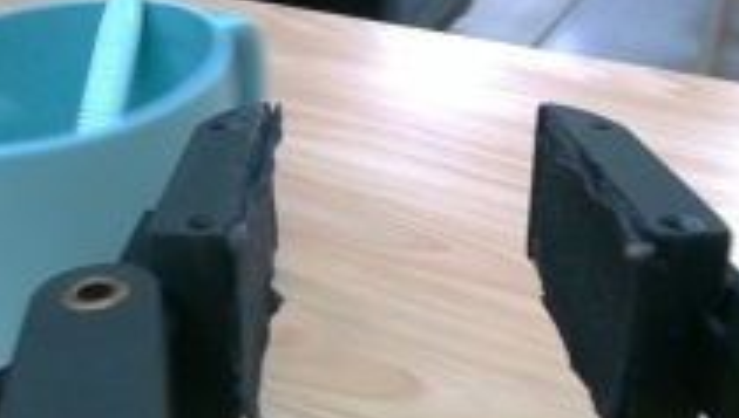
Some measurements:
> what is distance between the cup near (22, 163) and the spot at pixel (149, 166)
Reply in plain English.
I'd say 25 mm.
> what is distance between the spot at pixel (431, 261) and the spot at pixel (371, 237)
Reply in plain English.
I'd say 25 mm.
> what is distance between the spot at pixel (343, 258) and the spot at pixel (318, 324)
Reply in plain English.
I'd say 34 mm.
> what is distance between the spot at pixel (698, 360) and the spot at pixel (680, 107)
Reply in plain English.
I'd say 308 mm.
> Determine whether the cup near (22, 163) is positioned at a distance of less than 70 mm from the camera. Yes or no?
no
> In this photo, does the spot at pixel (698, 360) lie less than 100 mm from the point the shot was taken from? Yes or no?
yes
